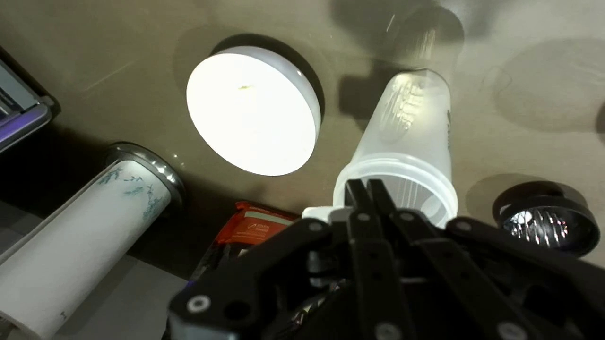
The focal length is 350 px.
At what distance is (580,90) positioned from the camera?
328mm

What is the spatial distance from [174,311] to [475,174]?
42.0cm

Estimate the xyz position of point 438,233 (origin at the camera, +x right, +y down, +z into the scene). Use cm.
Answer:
(4.7, 2.2, 12.2)

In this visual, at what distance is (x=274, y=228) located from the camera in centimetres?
56.1

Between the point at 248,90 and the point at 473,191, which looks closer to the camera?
the point at 248,90

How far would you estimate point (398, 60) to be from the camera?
368 millimetres

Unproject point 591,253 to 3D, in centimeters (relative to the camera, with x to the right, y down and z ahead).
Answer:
(36.6, 10.6, 44.3)

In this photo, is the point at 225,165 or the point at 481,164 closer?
the point at 481,164

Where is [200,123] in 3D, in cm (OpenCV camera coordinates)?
(-13.1, -5.9, 43.4)

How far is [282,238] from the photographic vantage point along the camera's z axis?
11.3 cm

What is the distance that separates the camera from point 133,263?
698 mm

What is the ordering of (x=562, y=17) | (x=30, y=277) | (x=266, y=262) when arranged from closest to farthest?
1. (x=266, y=262)
2. (x=562, y=17)
3. (x=30, y=277)

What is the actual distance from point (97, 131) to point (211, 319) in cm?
67.5

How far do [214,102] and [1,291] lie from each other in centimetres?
37.5

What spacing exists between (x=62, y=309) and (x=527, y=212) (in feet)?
2.050

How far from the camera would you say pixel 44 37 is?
529 mm

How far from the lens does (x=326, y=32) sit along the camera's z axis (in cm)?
37.5

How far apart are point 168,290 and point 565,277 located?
697 millimetres

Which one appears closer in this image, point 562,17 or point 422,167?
point 422,167

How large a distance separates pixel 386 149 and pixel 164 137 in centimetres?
44.8

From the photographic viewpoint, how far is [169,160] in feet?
2.050

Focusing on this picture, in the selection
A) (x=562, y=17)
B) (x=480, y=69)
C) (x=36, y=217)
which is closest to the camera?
(x=562, y=17)

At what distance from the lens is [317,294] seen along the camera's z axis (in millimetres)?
121
